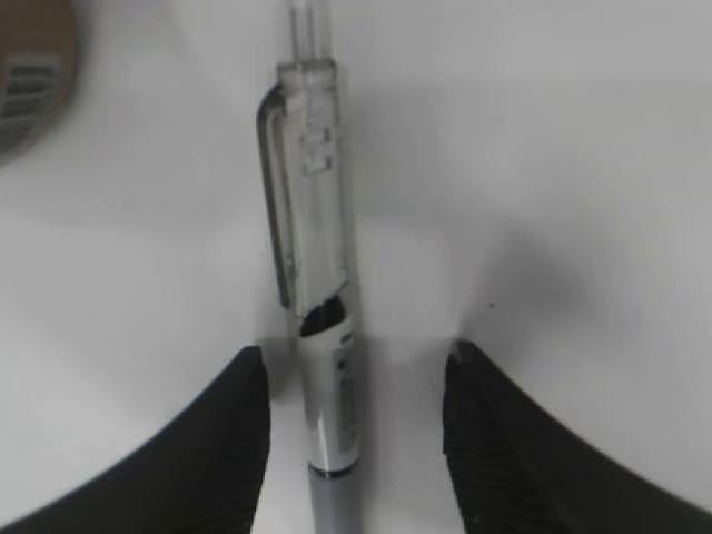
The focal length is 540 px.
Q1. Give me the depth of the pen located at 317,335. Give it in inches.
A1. 4.3

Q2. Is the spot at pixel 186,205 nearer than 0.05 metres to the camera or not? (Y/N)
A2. N

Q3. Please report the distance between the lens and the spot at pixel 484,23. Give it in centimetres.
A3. 9.8

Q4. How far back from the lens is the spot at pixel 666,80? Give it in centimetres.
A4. 9.8

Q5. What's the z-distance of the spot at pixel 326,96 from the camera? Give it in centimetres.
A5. 9.7

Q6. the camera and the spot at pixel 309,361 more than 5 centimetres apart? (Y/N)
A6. Y

